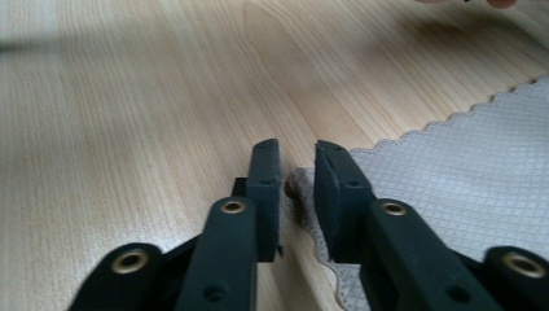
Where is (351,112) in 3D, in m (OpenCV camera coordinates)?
(0.036, -0.020, 0.132)

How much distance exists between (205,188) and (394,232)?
0.240 ft

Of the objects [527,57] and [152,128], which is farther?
[527,57]

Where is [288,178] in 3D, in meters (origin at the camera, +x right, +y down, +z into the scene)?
(0.006, 0.009, 0.111)

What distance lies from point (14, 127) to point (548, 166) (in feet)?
0.76

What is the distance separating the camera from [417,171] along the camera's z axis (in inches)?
4.67

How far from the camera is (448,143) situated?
0.13m

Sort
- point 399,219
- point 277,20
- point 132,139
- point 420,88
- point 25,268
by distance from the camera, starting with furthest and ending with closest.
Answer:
1. point 277,20
2. point 420,88
3. point 132,139
4. point 25,268
5. point 399,219

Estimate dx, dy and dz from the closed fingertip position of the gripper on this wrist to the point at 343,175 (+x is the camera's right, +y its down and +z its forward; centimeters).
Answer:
(1.0, -0.1, -3.6)

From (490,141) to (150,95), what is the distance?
15.8cm

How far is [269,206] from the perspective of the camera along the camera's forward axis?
7.5cm

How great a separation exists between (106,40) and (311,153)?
12.3cm

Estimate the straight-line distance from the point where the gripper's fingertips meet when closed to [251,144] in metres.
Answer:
0.02

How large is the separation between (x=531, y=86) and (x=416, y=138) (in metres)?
0.08

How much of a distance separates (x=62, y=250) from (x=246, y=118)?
0.09 meters

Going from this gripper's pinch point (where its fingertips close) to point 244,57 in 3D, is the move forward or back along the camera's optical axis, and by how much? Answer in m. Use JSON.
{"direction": "forward", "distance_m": 0.033}

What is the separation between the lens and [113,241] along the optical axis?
0.10 metres

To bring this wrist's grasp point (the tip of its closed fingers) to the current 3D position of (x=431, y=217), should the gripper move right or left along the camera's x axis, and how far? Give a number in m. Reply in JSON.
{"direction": "right", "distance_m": 0.053}

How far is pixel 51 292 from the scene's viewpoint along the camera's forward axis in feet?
0.30

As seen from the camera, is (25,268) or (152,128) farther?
(152,128)

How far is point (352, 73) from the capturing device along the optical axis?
144 millimetres

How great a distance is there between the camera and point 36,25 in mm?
150

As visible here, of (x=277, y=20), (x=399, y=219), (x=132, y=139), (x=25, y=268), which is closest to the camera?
(x=399, y=219)

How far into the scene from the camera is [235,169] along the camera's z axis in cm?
11.5

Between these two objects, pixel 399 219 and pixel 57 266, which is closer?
pixel 399 219

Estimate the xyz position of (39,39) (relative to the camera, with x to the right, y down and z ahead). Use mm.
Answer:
(-122, -60, 145)

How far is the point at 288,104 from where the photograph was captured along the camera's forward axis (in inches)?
5.22
